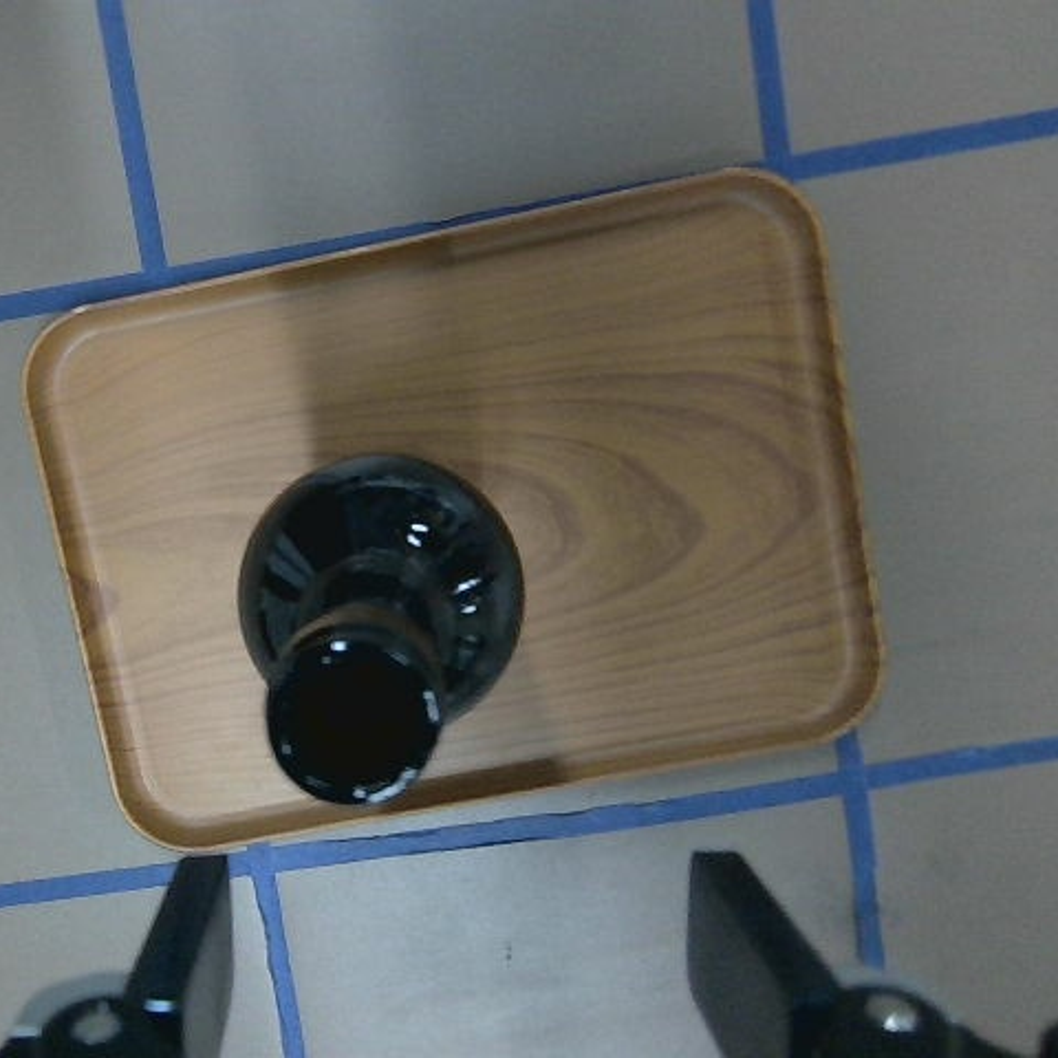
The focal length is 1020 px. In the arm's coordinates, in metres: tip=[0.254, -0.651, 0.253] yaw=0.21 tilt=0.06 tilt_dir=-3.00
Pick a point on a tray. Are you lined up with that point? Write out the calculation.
Tray: pixel (613, 358)
Where the gripper would land: (447, 725)
Gap right in the picture ~ 0.066 m
Gap up in the picture ~ 0.099 m
Picture right, in the arm's axes = (cos(yaw), sin(yaw)) = (cos(0.21), sin(0.21)) = (0.978, 0.208)
Picture up, in the arm's axes = (-sin(yaw), cos(yaw)) = (-0.208, 0.978)
Move = gap right * picture right + gap up * picture up = 0.066 * (0.978, 0.208) + 0.099 * (-0.208, 0.978) = (0.044, 0.111) m
Goal = tip + move = (0.254, -0.651) + (0.044, 0.111) = (0.298, -0.540) m
Length of the move = sqrt(0.044**2 + 0.111**2) = 0.119 m
Lined up (within 0.02 m)? 0.119 >= 0.02, so no
